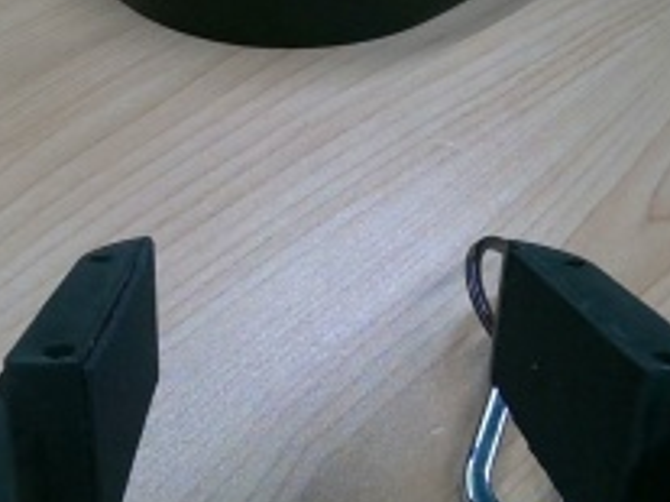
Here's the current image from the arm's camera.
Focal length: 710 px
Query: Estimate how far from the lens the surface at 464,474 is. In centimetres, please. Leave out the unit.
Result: 14.1
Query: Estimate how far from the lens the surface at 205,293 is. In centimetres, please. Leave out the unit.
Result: 16.5
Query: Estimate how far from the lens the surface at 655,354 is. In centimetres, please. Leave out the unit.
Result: 7.5
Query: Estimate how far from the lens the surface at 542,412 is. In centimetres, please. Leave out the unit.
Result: 9.2
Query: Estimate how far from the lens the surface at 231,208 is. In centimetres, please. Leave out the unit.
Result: 18.1
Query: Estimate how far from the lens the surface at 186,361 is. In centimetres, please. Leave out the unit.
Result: 15.4
